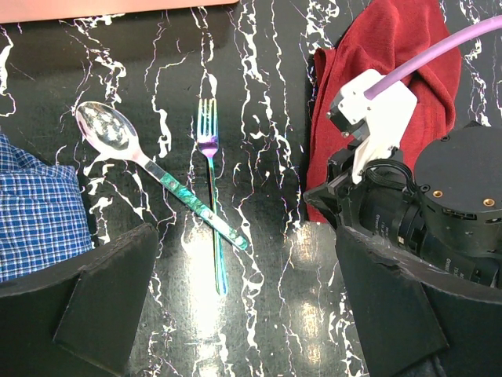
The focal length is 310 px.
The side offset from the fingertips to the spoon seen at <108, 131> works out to 13.2 cm left.
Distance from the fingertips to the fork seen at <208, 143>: 20.7 cm.
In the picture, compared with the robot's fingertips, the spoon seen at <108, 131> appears higher.
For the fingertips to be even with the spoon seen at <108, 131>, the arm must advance 14.2 cm.
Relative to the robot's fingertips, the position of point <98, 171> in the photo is higher.
